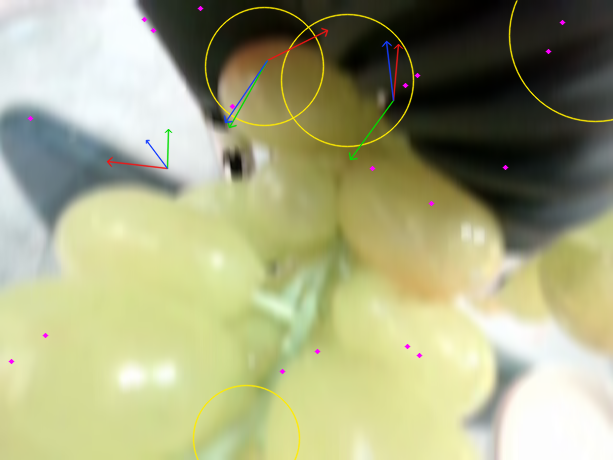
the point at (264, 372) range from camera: 2.8 inches
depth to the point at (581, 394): 11.9 inches
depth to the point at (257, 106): 2.6 inches
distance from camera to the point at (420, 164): 2.5 inches
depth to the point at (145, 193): 2.7 inches
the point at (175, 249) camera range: 2.4 inches
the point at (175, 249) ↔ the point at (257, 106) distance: 1.4 inches
